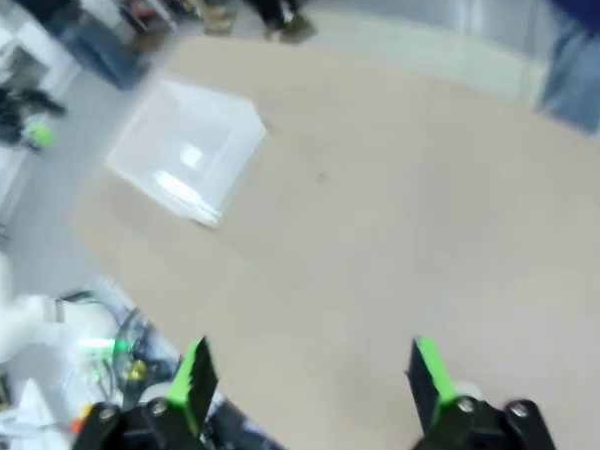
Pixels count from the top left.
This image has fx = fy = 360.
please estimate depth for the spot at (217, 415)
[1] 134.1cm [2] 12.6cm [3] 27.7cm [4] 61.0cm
[4]
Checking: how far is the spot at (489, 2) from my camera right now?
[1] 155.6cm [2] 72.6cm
[1]
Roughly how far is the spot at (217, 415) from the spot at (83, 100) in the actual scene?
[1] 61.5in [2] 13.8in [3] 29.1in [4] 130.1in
[4]
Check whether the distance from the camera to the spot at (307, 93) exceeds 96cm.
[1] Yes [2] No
[2]
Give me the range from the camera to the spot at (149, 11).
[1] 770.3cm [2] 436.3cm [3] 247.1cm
[3]
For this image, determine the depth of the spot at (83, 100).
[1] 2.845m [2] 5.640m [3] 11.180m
[1]
